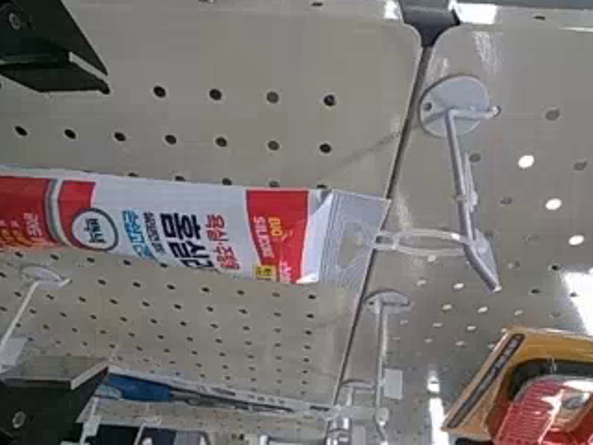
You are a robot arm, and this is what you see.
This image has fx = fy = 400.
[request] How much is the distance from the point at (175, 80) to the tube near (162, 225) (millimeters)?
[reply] Estimated: 101 millimeters.
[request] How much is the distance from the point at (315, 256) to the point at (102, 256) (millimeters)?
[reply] Estimated: 228 millimeters.
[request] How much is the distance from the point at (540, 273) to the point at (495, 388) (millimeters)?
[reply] Estimated: 90 millimeters.
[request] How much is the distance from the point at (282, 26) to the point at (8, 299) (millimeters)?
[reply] Estimated: 352 millimeters.
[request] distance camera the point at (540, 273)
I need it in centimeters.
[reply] 28.5 centimeters or so.
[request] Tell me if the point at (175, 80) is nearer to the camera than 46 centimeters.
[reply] yep
